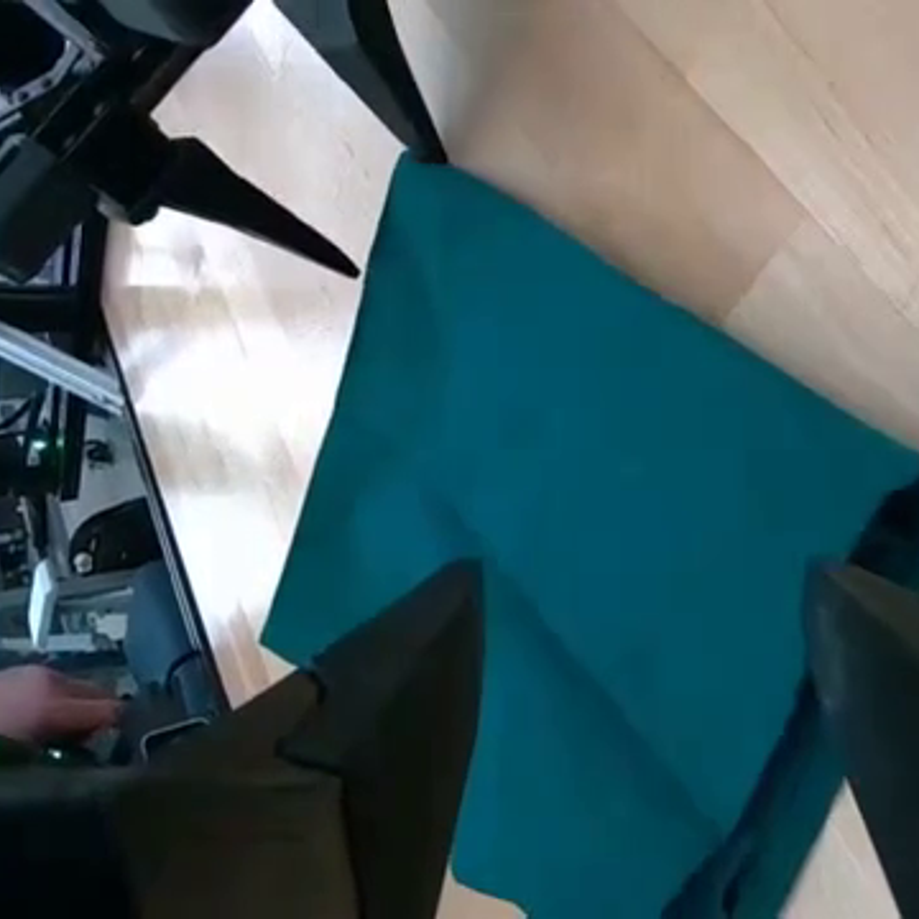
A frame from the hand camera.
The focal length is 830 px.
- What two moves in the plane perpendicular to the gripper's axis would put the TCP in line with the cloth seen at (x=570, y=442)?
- left 12mm / down 27mm
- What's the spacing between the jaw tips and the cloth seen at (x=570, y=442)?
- about 140mm
